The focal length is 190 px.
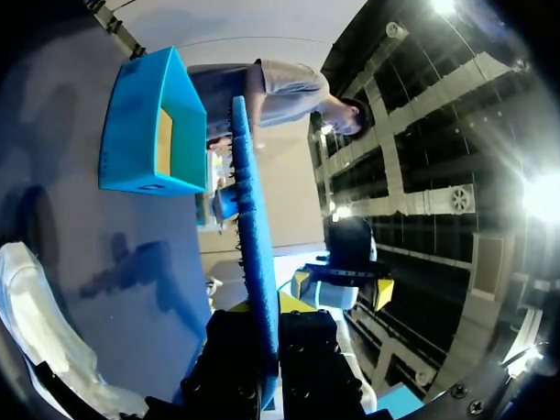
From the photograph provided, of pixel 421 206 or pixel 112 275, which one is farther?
pixel 421 206

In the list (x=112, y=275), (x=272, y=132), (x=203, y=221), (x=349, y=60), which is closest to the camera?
(x=112, y=275)

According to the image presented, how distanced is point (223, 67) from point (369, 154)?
473.5cm

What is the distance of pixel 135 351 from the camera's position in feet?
0.79

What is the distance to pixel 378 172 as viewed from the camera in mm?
4421

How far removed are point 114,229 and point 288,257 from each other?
1.92 m

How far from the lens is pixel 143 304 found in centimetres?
34.1

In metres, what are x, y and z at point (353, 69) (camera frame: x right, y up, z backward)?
(2.112, 4.011, -4.156)

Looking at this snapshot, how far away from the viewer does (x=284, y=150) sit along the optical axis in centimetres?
260.3

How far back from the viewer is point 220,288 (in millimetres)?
1974

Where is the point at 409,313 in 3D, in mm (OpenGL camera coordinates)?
(3237, -2497, -3506)

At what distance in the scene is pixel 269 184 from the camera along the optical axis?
8.059 ft

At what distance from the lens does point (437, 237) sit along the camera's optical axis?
302.0 cm

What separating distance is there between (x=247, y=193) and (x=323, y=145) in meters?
6.81

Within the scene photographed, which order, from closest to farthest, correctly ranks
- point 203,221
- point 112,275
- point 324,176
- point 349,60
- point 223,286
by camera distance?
1. point 112,275
2. point 203,221
3. point 223,286
4. point 349,60
5. point 324,176

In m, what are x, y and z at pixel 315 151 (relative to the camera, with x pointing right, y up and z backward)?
(1.267, 2.057, -6.569)

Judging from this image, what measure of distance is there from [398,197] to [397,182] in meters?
0.35

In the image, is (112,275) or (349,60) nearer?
(112,275)

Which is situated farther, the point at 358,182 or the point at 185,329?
the point at 358,182

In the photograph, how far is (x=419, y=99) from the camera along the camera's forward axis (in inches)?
107.73

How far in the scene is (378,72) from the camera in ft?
11.49

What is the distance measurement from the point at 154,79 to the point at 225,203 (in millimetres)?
1697

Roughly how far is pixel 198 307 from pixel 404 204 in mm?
4364
